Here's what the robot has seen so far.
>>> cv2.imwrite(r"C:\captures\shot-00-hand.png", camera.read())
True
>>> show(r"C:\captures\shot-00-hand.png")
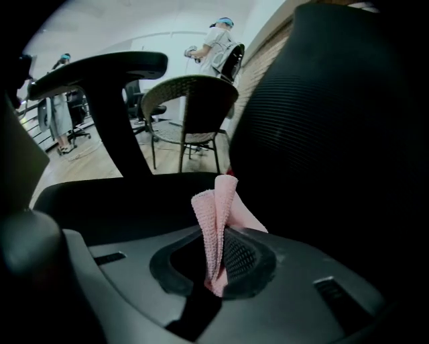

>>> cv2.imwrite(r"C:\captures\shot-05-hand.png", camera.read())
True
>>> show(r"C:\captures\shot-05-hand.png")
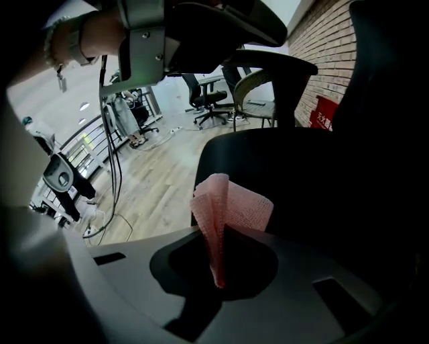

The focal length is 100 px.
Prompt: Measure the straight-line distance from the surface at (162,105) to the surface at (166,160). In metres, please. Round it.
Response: about 3.15 metres

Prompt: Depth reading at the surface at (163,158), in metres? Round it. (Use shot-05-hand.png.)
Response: about 1.18 metres

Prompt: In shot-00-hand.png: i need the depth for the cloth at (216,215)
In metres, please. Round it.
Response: about 0.10 metres

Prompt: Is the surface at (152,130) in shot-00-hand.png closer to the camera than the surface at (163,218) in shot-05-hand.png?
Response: yep

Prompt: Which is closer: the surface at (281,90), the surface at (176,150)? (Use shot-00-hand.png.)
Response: the surface at (281,90)

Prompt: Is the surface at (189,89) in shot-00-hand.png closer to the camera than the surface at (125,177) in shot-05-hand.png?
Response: yep

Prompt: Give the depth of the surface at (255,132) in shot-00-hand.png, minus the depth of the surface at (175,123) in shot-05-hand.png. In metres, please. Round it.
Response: -2.05 metres

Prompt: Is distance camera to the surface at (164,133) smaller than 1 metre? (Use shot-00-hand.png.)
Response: yep

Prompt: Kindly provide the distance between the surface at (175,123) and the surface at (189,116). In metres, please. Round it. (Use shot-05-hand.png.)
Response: about 0.53 metres

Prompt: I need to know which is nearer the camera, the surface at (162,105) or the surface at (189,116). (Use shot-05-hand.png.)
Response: the surface at (189,116)

